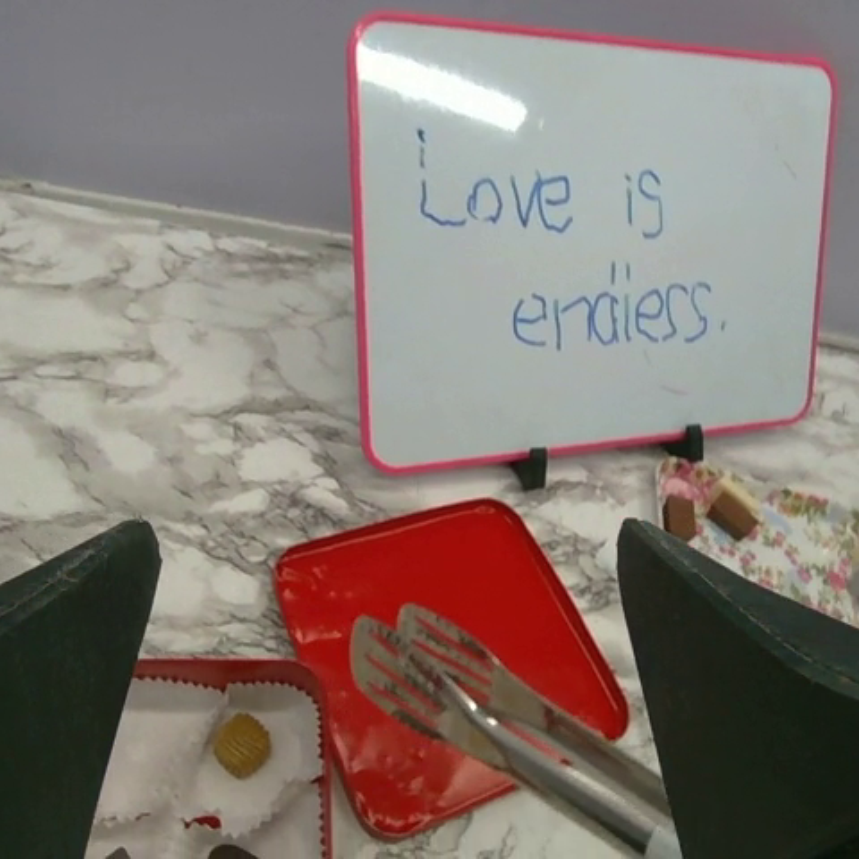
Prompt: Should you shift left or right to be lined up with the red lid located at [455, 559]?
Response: right

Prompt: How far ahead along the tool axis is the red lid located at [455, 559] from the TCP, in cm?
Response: 19.6 cm

